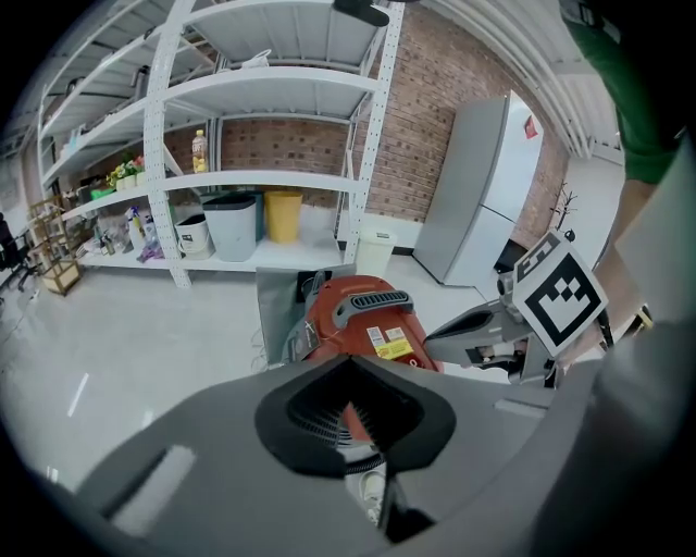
- camera range to the grey fridge seen at (479, 196): 0.82 m
- camera range to the spot at (336, 237): 1.37 m
- camera range to the spot at (386, 134): 0.99 m
- camera range to the spot at (264, 178): 0.55 m
- camera range to the spot at (348, 302): 0.23 m
- camera range to the spot at (406, 301): 0.26 m
- nearer item, the spot at (319, 127) vs the spot at (355, 280): the spot at (355, 280)
- estimated 3D distance, the spot at (386, 134) to the grey fridge seen at (479, 196): 0.80 m
